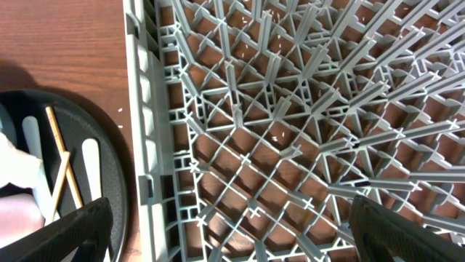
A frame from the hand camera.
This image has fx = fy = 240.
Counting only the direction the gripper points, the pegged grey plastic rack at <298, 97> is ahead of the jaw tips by 24 centimetres.
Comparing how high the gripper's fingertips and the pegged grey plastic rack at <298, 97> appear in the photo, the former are lower.
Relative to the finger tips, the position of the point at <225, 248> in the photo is lower.
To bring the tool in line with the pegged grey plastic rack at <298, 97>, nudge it right.
